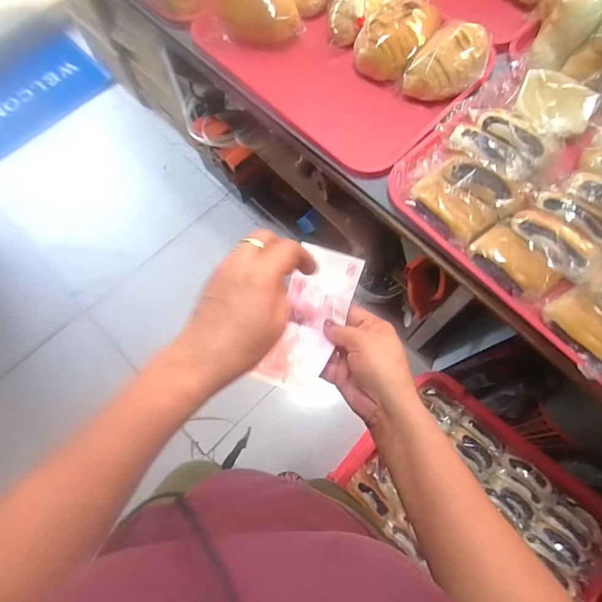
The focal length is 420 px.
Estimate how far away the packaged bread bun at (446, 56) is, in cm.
59.2
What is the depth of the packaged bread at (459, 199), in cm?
54.3
